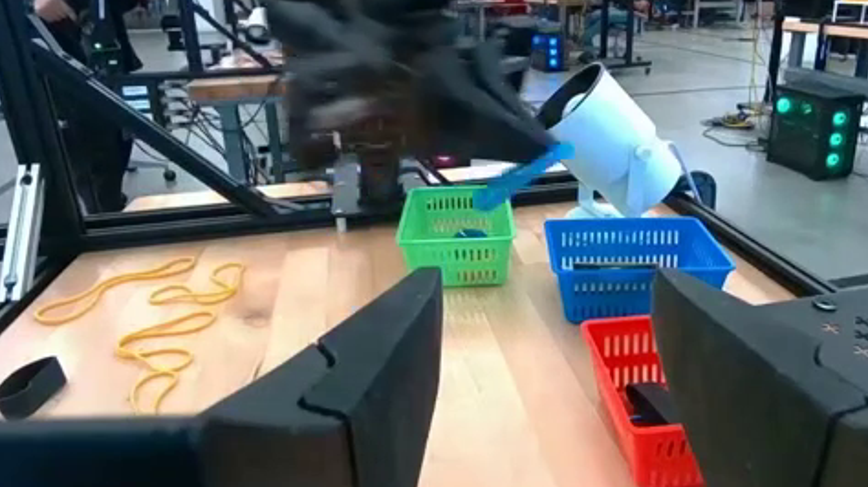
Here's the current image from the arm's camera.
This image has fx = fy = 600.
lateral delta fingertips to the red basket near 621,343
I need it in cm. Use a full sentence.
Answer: Compared with the fingertips, the red basket near 621,343 sits off to the side by 7.5 cm to the right.
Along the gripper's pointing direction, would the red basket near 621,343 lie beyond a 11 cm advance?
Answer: yes
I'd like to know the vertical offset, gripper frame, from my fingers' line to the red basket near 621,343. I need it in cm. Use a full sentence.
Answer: To bring the jaws onto the red basket near 621,343 vertically in the wrist view, the gripper should travel 19.2 cm down.
